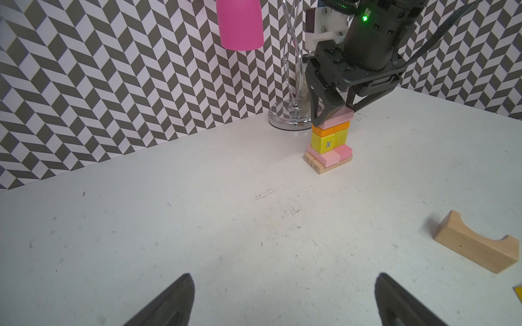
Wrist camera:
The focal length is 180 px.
What about the block tower, within 0.1 metres of the jaw tips? Reply YES or NO.
Answer:
NO.
Tell me the distance from the camera to the small tan wood block near (495, 254). Give it in m. Tell me briefly.
Answer:
0.188 metres from the camera.
How big is the sideways gap from the hand to the small tan wood block near (495, 254), and which way? Give it in m. Tell me briefly.
Answer:
It's 0.223 metres to the right.
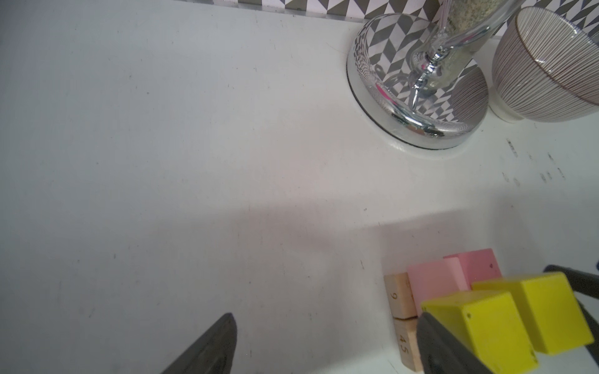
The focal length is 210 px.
What about the yellow cube near (479, 316), within 0.036 metres of the jaw tips? Reply YES or NO.
Answer:
NO.
Tell me the distance from the camera to the placed cube near (437, 279). Give it in m. Tell me briefly.
Answer:
0.124 metres from the camera.
How big is the sideways gap from the hand to the placed cube near (437, 279), and which way? Give it in m. Tell me briefly.
Answer:
It's 0.069 metres to the right.
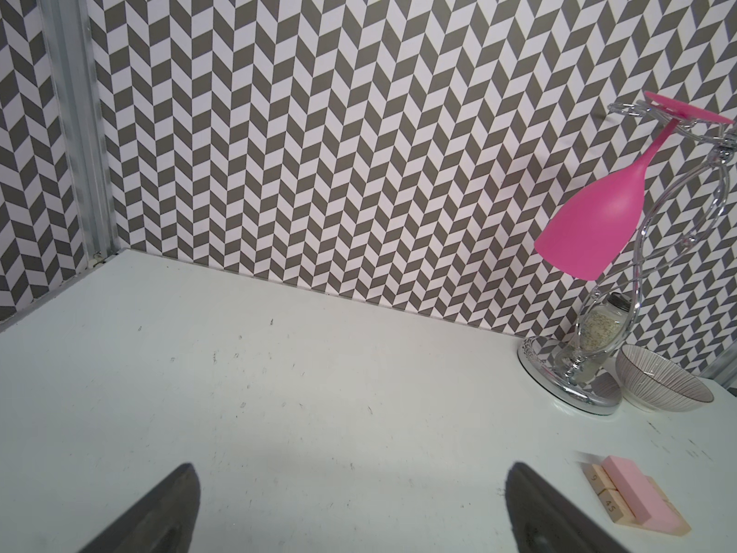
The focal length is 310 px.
What about the pink bar, within 0.9 metres of the jaw tips? Reply YES or NO.
Answer:
YES.
